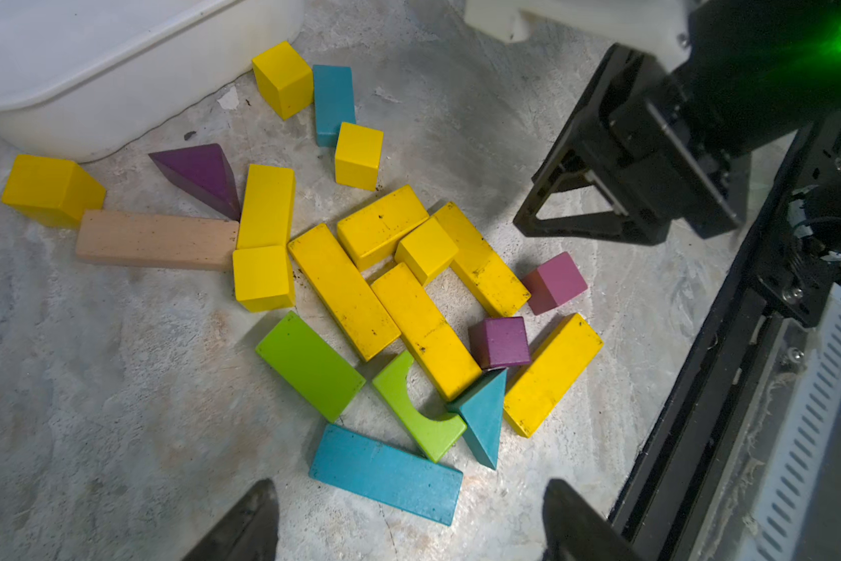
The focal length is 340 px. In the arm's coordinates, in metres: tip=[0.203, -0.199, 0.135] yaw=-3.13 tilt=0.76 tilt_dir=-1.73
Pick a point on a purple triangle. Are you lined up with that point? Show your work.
Purple triangle: at (196, 168)
Spot straight below the gripper: (380, 443)
Offset right in the image ≈ -0.119 m
Offset up in the image ≈ 0.154 m
Image right, in the arm's axes = (cos(yaw), sin(yaw)) = (cos(-3.13), sin(-3.13)) = (-1.000, -0.012)
Image up, in the arm's axes = (-sin(yaw), cos(yaw)) = (0.012, -1.000)
Move = offset right · image right + offset up · image up = -0.119 · (-1.000, -0.012) + 0.154 · (0.012, -1.000) = (0.121, -0.153) m
New position = tip + move = (0.203, -0.199) + (0.121, -0.153) = (0.324, -0.352) m
Distance to move = √(0.121² + (-0.153)²) = 0.195 m
Lined up (within 0.02 m)? 0.195 ≥ 0.02, so no
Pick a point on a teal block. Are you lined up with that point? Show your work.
Teal block: at (357, 464)
Spot straight below the gripper: (380, 443)
Offset right in the image ≈ -0.013 m
Offset up in the image ≈ -0.010 m
Image right, in the arm's axes = (cos(yaw), sin(yaw)) = (cos(-3.13), sin(-3.13)) = (-1.000, -0.012)
Image up, in the arm's axes = (-sin(yaw), cos(yaw)) = (0.012, -1.000)
Move = offset right · image right + offset up · image up = -0.013 · (-1.000, -0.012) + (-0.010) · (0.012, -1.000) = (0.013, 0.010) m
New position = tip + move = (0.203, -0.199) + (0.013, 0.010) = (0.216, -0.189) m
Distance to move = √(0.013² + 0.010²) = 0.016 m
Lined up (within 0.02 m)? 0.016 < 0.02, so yes
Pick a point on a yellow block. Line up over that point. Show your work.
Yellow block: at (568, 348)
Spot straight below the gripper: (380, 443)
Offset right in the image ≈ 0.133 m
Offset up in the image ≈ 0.055 m
Image right, in the arm's axes = (cos(yaw), sin(yaw)) = (cos(-3.13), sin(-3.13)) = (-1.000, -0.012)
Image up, in the arm's axes = (-sin(yaw), cos(yaw)) = (0.012, -1.000)
Move = offset right · image right + offset up · image up = 0.133 · (-1.000, -0.012) + 0.055 · (0.012, -1.000) = (-0.132, -0.057) m
New position = tip + move = (0.203, -0.199) + (-0.132, -0.057) = (0.071, -0.256) m
Distance to move = √((-0.132)² + (-0.057)²) = 0.144 m
Lined up before moving (within 0.02 m)? 0.144 ≥ 0.02, so no
